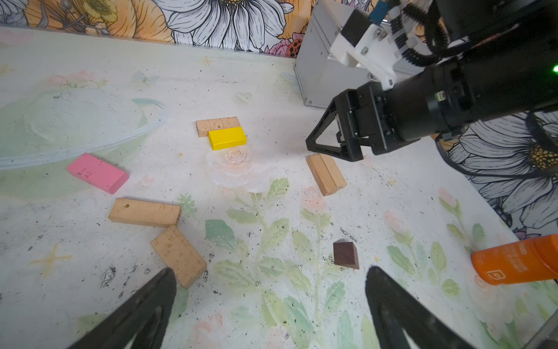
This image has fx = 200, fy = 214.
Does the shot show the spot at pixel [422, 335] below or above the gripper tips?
In the shot, the spot at pixel [422, 335] is below the gripper tips.

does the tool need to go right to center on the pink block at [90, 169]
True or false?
False

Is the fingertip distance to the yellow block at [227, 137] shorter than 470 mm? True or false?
True

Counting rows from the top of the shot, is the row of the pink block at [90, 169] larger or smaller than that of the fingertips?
The row number is smaller for the pink block at [90, 169].

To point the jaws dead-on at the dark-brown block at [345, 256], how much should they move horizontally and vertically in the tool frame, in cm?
It's 10.9 cm right and 14.6 cm down in the gripper's frame.

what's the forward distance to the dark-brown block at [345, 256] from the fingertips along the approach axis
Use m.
Around 0.137 m to go.

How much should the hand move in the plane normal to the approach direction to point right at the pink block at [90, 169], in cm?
In the gripper's own frame, pointing the fingers straight at the pink block at [90, 169] calls for a shift of 23.2 cm left and 2.8 cm down.

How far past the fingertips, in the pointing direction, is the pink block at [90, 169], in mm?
About 168 mm, forward only.

